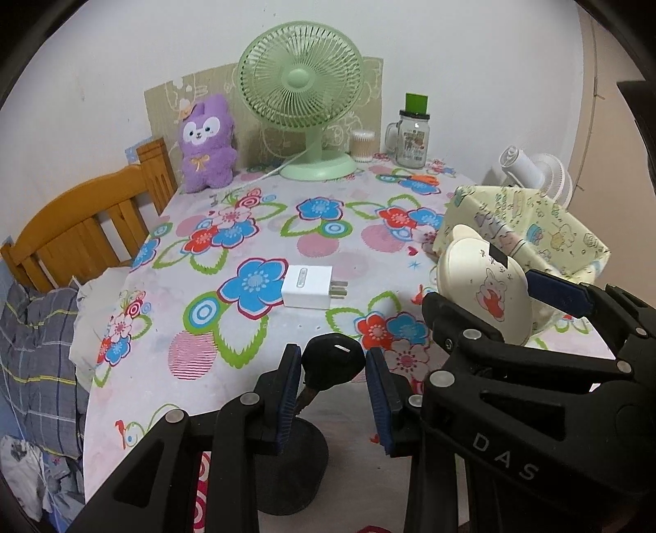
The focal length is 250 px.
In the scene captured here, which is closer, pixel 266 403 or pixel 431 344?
pixel 266 403

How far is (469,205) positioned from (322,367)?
0.671ft

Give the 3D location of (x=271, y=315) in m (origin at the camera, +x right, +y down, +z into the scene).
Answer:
(-0.058, 0.028, 0.242)

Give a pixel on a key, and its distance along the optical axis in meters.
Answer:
(334, 364), 0.120 meters

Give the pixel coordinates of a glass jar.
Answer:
(412, 137)

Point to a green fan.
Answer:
(301, 98)

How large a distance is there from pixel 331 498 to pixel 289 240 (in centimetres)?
29.3

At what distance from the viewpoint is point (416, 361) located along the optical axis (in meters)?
0.20

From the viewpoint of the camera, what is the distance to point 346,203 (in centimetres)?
39.9

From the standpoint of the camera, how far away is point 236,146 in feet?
1.73

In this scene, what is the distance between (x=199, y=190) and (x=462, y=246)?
55.1 cm

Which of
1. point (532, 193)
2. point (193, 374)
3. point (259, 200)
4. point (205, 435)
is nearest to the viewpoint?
point (205, 435)

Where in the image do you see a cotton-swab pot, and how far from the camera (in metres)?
(363, 146), 0.534 metres

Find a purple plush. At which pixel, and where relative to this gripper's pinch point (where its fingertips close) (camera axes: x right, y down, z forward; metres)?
[206, 143], offset (-0.260, -0.335, 0.290)

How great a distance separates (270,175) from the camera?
1.673 ft

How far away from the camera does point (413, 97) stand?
0.42 metres

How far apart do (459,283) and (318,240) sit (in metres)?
0.23

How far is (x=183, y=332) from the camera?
0.23 metres

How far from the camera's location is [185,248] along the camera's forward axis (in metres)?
0.33

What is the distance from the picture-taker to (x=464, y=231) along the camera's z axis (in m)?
0.14

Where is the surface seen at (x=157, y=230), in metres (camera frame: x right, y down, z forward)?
(-0.317, -0.103, 0.374)

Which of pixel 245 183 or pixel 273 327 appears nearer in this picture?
pixel 273 327
